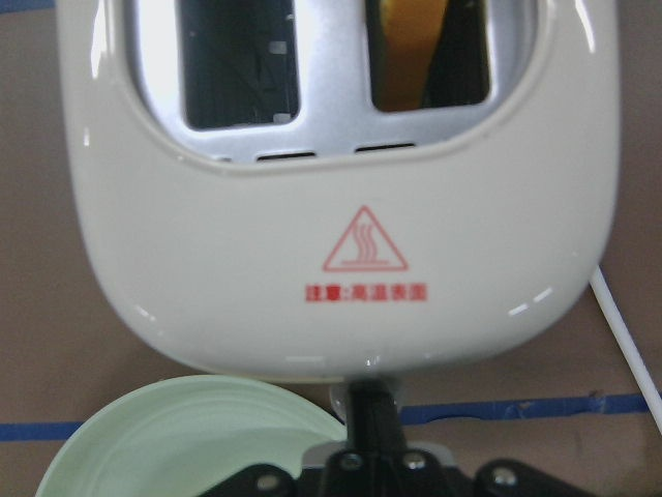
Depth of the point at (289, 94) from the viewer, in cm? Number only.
11.7
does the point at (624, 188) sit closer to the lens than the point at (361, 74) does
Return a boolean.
False
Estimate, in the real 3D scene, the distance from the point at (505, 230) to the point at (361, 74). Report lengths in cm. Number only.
4.7
